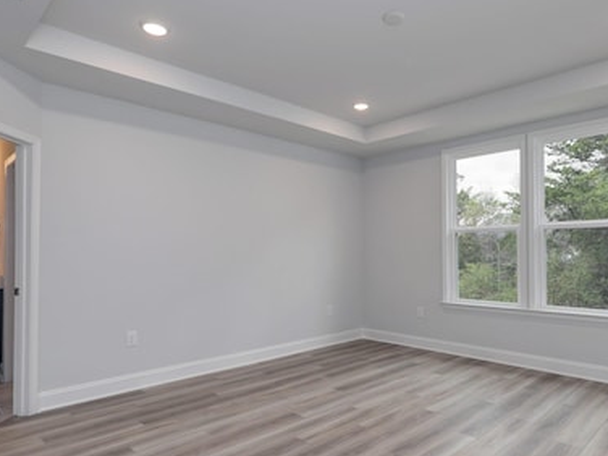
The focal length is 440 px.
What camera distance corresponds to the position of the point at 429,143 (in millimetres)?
5242

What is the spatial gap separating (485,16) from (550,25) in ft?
1.58

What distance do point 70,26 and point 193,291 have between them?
2354mm

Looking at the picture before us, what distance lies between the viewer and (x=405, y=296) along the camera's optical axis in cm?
549

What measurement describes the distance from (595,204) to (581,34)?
65.9 inches

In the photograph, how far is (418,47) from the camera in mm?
3249

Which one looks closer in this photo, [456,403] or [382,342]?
[456,403]

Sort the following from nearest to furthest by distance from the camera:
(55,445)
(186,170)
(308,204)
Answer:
(55,445)
(186,170)
(308,204)

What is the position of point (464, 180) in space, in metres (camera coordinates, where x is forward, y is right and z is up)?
(5.03, 1.93, 0.56)

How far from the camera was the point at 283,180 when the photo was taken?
17.1 feet

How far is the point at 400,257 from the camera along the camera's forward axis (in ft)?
18.3

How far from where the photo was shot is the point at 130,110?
4.10 metres

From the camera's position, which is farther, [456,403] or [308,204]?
[308,204]

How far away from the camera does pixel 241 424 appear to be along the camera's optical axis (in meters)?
3.07

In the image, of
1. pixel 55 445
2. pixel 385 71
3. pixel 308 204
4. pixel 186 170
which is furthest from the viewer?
pixel 308 204

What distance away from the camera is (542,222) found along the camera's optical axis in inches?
166

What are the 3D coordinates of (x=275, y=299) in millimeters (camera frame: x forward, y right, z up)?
(5036, -296, -835)

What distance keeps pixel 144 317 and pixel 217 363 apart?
2.90 feet

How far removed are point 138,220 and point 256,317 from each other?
1602mm

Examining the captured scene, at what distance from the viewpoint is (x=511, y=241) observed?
14.8 feet

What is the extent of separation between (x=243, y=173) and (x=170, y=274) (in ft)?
4.36

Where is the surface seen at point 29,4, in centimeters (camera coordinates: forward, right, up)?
(260, -145, 120)

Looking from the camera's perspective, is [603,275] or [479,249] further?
[479,249]
